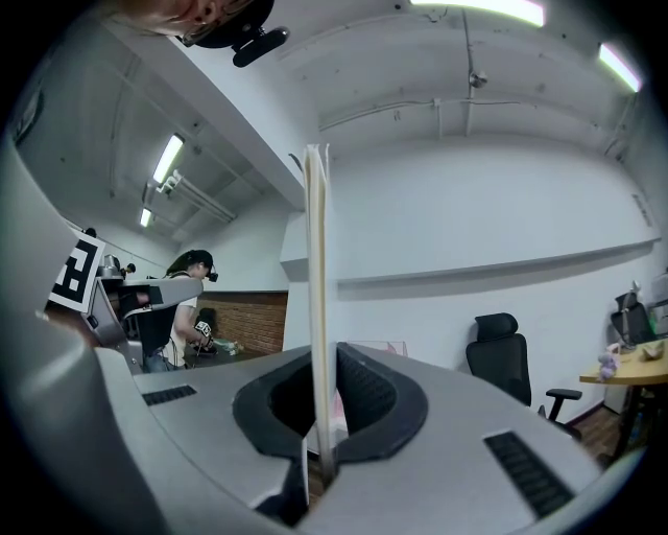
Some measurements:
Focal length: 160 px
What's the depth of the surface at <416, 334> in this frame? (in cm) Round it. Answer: About 101 cm.
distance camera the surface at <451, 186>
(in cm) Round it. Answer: About 112 cm.
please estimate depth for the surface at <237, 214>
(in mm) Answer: About 2651 mm.
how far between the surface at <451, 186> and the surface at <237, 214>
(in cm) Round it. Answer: About 328 cm.
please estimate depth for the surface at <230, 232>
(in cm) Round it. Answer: About 252 cm.
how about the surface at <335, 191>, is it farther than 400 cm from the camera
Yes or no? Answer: No.
